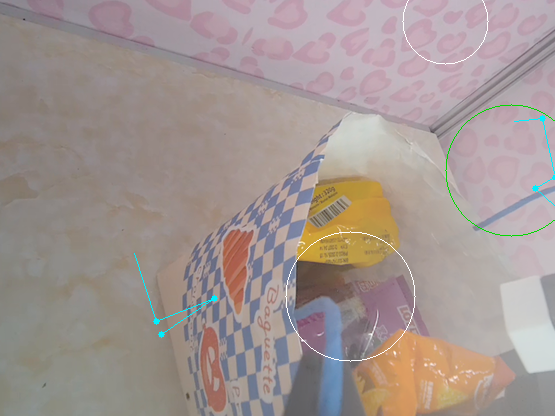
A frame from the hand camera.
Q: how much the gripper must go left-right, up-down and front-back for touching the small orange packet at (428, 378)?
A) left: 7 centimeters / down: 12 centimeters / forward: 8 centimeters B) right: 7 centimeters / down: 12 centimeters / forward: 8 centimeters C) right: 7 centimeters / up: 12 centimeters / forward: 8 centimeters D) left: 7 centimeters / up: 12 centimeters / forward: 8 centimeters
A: B
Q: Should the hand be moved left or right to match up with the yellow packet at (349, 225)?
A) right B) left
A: A
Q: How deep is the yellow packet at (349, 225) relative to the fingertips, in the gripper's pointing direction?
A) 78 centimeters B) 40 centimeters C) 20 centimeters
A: C
